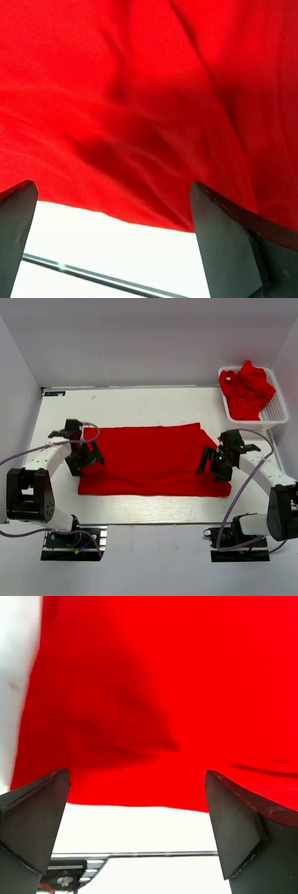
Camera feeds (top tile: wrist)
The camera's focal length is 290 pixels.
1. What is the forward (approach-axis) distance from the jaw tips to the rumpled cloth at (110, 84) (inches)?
1.9
